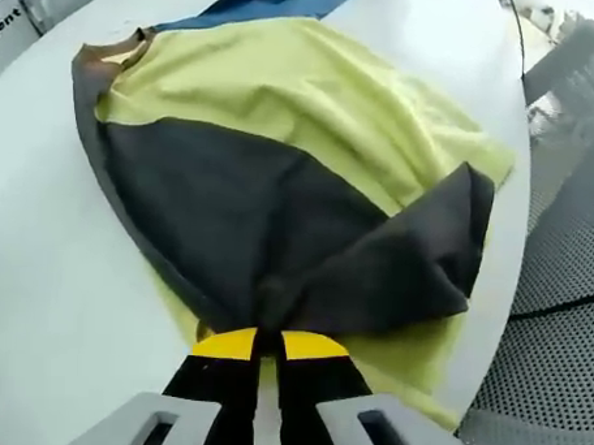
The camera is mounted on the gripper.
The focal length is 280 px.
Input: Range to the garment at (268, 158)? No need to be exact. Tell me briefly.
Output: It's about 158 millimeters away.
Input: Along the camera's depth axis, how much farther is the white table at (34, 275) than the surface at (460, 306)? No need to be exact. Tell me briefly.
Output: About 33 millimeters.
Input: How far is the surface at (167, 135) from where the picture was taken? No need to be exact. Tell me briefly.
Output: I'd say 168 millimeters.
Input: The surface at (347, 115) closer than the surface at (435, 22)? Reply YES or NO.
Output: YES
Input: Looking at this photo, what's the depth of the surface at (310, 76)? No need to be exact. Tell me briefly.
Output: 203 millimeters.
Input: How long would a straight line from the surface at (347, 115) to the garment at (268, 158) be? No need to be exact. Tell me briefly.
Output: Looks like 69 millimeters.
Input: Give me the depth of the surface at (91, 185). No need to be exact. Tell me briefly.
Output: It's 163 millimeters away.
